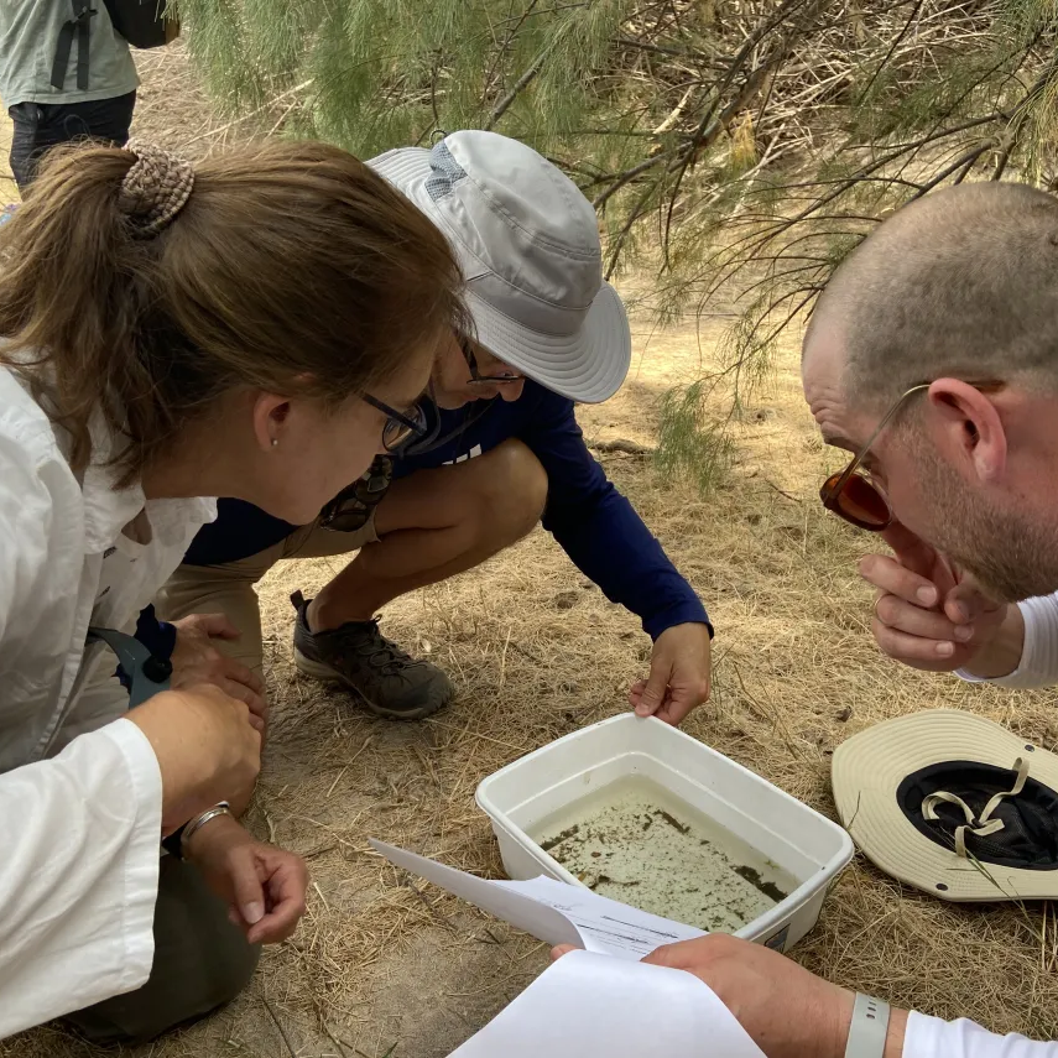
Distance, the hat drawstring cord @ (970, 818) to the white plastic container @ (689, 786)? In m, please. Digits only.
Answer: 0.30
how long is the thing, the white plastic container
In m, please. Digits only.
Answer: 0.37
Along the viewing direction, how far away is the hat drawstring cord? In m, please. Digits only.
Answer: 1.73
